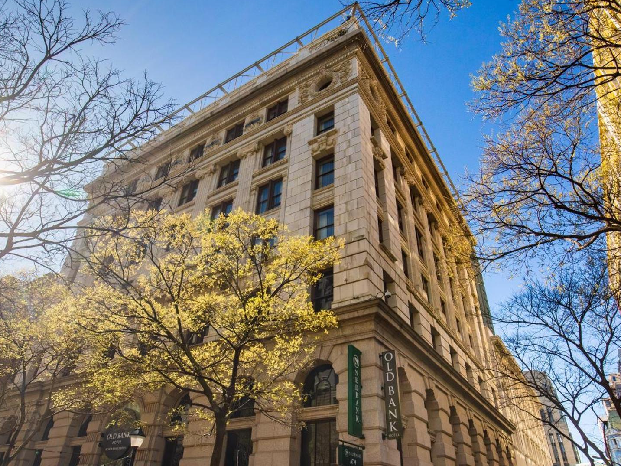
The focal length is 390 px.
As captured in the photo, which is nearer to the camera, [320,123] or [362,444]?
[362,444]

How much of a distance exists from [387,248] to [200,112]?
24.5 m

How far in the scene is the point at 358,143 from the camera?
21.0m

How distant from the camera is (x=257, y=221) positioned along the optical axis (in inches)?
573

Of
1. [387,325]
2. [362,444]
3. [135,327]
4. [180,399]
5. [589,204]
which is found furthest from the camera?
[135,327]

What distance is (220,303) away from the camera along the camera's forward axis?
13.9m

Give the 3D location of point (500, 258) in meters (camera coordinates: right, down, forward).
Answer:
(5.55, 0.74, 11.48)

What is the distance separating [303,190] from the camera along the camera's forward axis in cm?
2107

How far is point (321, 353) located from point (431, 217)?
72.5ft

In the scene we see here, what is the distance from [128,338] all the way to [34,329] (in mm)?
4733

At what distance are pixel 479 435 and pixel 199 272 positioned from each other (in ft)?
65.3

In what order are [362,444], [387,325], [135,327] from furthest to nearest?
[135,327], [387,325], [362,444]

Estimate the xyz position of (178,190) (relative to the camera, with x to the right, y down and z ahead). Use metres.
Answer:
(-10.44, -3.42, 30.61)

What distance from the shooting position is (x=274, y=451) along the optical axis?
13.5m

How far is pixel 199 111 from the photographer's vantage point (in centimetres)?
3616

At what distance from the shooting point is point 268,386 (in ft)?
41.5

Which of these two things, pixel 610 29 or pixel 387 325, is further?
pixel 387 325

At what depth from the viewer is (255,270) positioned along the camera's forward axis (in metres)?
18.3

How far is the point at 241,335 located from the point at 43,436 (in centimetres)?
2080

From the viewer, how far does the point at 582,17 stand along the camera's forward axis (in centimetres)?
803

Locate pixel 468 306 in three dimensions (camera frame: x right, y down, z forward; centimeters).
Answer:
(1433, 666, 3556)

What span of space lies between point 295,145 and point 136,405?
55.6 ft
